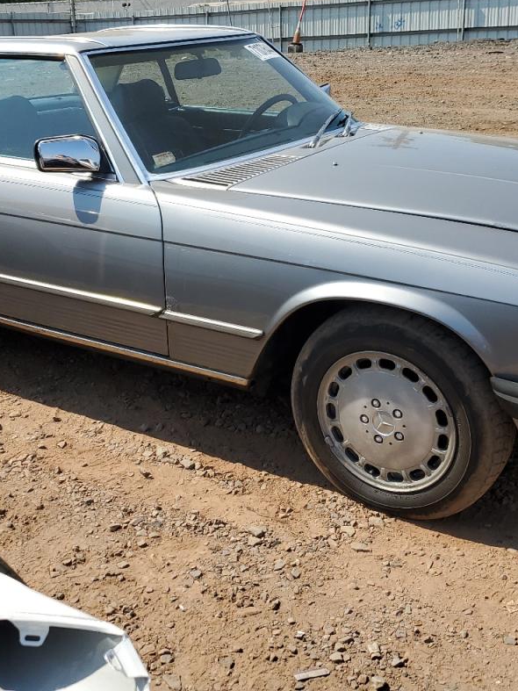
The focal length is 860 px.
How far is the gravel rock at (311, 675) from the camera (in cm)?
250.8
